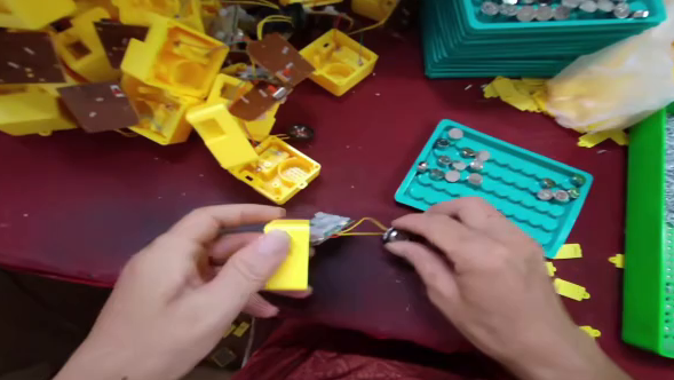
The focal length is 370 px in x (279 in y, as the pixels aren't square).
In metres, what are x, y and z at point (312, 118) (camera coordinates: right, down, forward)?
(-0.018, -0.071, 0.286)

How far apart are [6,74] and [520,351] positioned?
33.2 centimetres

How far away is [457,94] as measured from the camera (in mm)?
300

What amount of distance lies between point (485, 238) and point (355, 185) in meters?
0.115

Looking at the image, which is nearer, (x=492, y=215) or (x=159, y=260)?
(x=159, y=260)

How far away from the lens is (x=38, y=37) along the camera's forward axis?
0.734ft

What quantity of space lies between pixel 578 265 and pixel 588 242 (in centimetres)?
2.6

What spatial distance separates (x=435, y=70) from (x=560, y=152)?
13.1 centimetres

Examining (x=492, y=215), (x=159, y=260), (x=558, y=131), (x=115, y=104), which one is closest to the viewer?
(x=159, y=260)

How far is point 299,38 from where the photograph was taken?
0.935 feet

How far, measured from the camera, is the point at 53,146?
26.8 cm

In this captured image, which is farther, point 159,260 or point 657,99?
point 657,99

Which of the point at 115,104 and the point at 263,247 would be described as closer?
the point at 263,247

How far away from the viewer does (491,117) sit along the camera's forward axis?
297 millimetres

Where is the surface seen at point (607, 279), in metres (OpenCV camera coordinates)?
(0.202, 0.088, 0.260)

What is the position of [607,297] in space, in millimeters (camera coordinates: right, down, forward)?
(199, 104, 254)

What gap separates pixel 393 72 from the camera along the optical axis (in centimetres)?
29.8

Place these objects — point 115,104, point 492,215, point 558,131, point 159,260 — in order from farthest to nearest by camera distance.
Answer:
point 558,131 → point 115,104 → point 492,215 → point 159,260

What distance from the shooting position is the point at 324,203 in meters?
0.263

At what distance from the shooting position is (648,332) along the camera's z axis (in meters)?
0.221

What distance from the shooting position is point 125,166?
0.869 ft

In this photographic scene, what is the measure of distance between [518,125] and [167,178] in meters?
0.272

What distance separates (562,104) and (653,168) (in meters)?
0.091
